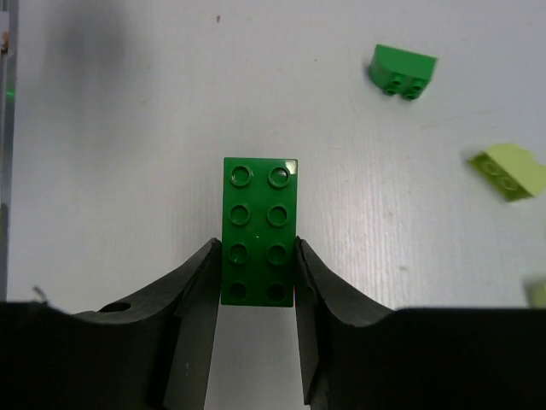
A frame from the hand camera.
Say the depth of point x=334, y=270. Round it. Write numbers in words.
twenty-seven centimetres
Work out how far point x=283, y=148 is from the camera's viewpoint. Round it. Write numbers in words.
twenty-nine centimetres
Depth estimate for point x=326, y=366, please. Round it. Write numbers in words.
six centimetres
